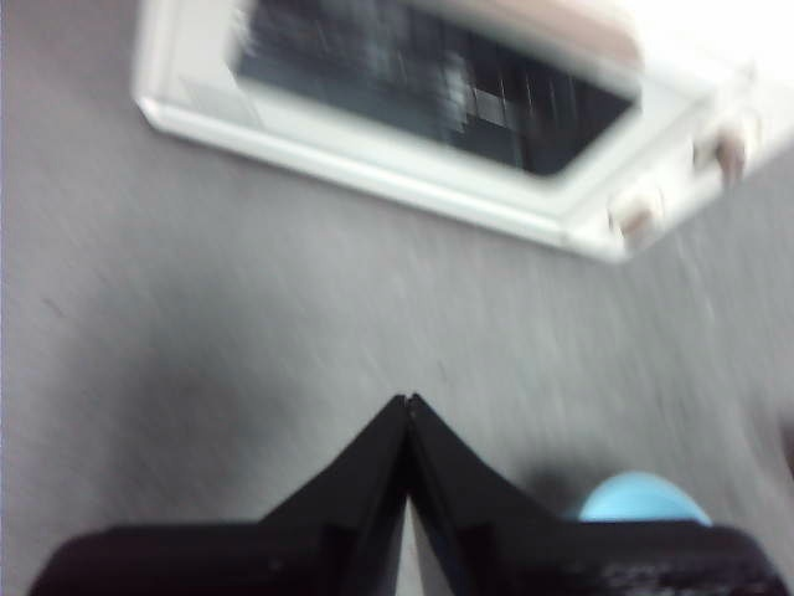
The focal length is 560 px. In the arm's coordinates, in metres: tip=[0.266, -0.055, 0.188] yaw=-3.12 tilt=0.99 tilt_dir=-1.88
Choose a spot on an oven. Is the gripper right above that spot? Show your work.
Oven: at (433, 111)
Going straight down, the gripper lands at: (237, 550)
Error right in the picture ~ 0.059 m
Error up in the picture ~ 0.230 m
Picture right, in the arm's axes = (cos(yaw), sin(yaw)) = (cos(-3.12), sin(-3.12)) = (-1.000, -0.022)
Picture up, in the arm's axes = (-sin(yaw), cos(yaw)) = (0.022, -1.000)
Move = error right * picture right + error up * picture up = 0.059 * (-1.000, -0.022) + 0.230 * (0.022, -1.000) = (-0.054, -0.231) m
New position = tip + move = (0.266, -0.055) + (-0.054, -0.231) = (0.212, -0.286) m
Distance to move = sqrt((-0.054)**2 + (-0.231)**2) = 0.237 m
Lined up (within 0.02 m)? 0.237 >= 0.02, so no
